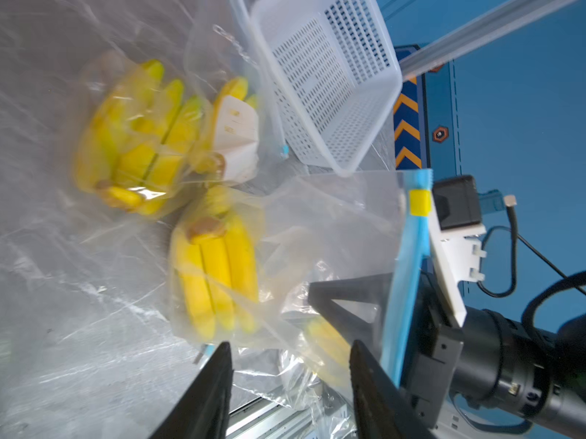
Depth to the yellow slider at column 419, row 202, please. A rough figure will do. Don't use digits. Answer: five inches
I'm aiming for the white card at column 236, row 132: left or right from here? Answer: left
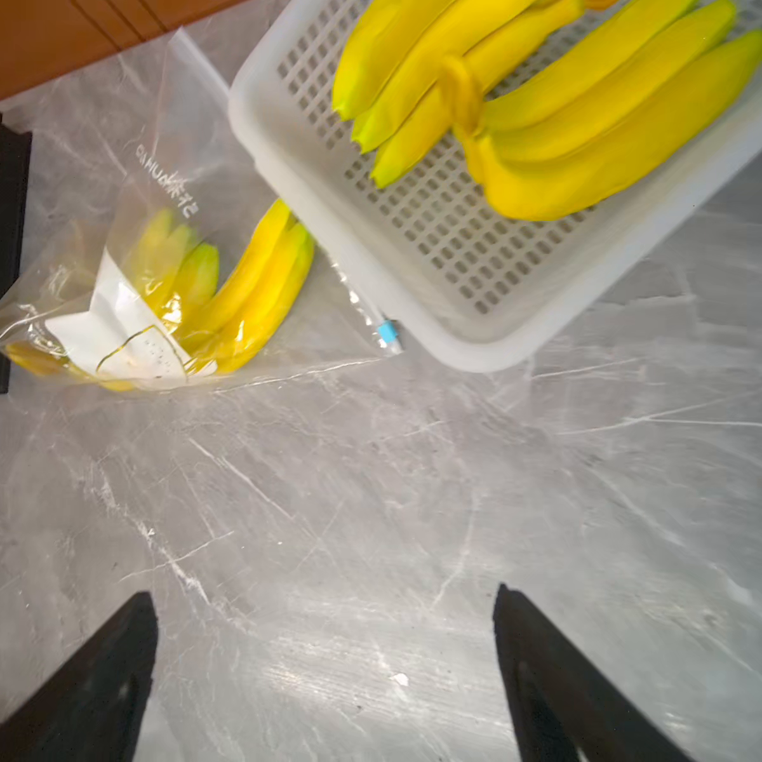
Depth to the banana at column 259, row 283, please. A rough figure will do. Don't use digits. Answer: fourteen inches
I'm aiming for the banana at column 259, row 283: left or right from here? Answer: left
